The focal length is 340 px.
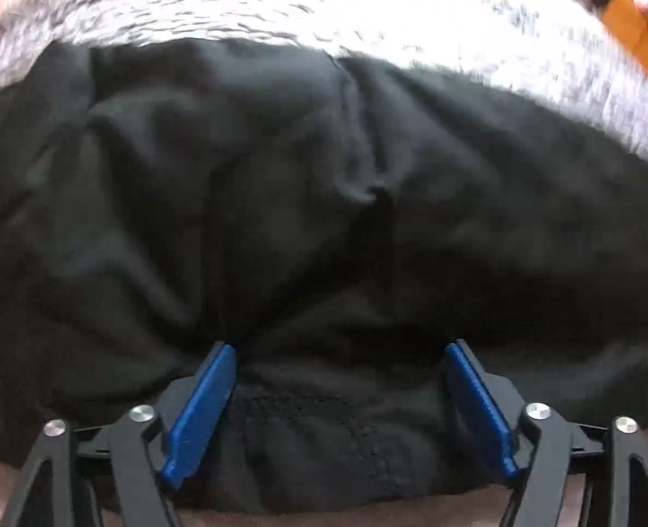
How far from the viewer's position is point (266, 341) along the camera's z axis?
118mm

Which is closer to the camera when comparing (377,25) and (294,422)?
(294,422)

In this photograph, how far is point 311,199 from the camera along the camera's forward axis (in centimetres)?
11.6

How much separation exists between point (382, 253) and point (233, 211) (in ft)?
0.183

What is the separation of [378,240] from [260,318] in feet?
0.163

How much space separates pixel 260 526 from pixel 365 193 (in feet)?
0.448

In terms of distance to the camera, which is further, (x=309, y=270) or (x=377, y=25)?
(x=377, y=25)

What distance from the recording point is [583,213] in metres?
0.111

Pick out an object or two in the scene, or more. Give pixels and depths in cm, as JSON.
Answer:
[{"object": "black pants", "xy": [319, 222], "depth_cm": 11.5}]

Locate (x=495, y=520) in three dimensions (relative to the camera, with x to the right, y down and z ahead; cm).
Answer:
(7.5, 11.7, 10.3)

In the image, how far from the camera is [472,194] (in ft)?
0.379

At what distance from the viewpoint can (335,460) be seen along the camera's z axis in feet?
0.316

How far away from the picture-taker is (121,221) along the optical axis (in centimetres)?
11.5

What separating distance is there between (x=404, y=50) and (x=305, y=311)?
208 mm

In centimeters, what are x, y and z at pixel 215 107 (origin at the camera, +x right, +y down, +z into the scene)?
(-4.5, -6.4, 12.2)

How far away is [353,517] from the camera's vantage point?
0.107m

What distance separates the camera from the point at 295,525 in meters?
0.105
